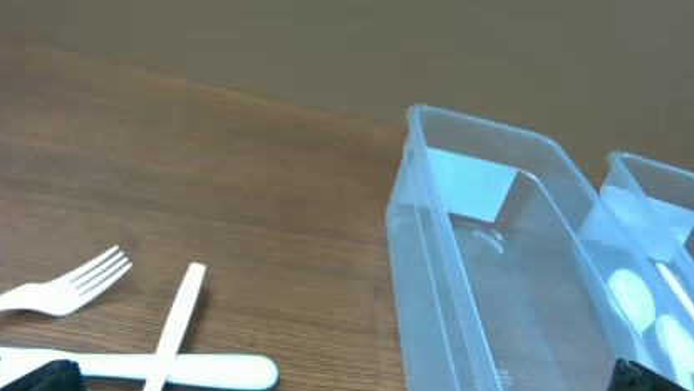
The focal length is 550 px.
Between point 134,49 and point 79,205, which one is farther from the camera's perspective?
point 134,49

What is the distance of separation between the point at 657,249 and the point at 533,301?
0.315ft

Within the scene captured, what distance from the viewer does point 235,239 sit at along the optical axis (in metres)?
0.39

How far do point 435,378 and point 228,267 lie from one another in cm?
15.8

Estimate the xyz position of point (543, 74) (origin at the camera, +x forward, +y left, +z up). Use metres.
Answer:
(0.596, -0.217, 0.133)

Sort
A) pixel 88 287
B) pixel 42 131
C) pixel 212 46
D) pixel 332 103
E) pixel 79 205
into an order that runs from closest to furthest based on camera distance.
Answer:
1. pixel 88 287
2. pixel 79 205
3. pixel 42 131
4. pixel 212 46
5. pixel 332 103

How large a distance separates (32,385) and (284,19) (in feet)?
1.71

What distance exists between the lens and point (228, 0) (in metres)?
0.55

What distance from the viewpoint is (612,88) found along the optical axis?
1.987 ft

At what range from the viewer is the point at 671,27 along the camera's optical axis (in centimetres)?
56.7

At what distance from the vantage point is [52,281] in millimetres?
316

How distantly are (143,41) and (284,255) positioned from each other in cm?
32.1

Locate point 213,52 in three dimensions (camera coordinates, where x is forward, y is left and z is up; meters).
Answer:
(0.579, 0.142, 0.152)

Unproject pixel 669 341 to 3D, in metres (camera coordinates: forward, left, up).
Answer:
(0.309, -0.185, -0.084)

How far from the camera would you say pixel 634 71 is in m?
0.59

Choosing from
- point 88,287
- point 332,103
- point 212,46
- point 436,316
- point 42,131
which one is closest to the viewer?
point 436,316

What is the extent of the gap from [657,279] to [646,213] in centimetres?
9.2

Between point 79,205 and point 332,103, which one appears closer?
point 79,205

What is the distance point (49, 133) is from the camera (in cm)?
43.8

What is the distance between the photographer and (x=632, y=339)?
314 mm

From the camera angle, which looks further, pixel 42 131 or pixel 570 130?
pixel 570 130

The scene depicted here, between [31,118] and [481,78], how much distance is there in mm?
442

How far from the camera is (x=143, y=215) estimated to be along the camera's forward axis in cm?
38.4
